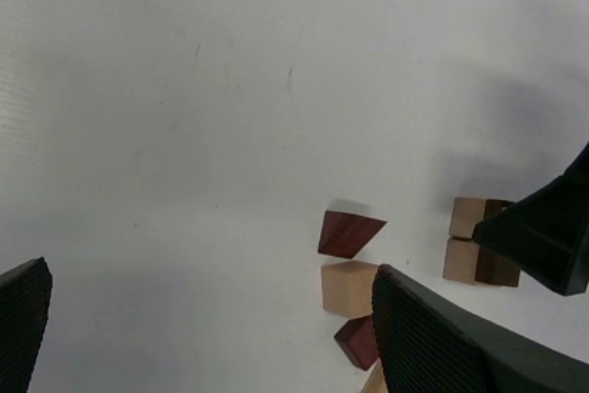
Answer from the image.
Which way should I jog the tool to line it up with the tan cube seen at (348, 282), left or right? right
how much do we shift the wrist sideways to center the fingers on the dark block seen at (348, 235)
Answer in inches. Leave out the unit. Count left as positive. -3.2
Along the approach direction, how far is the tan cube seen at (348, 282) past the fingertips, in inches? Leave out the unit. 4.1
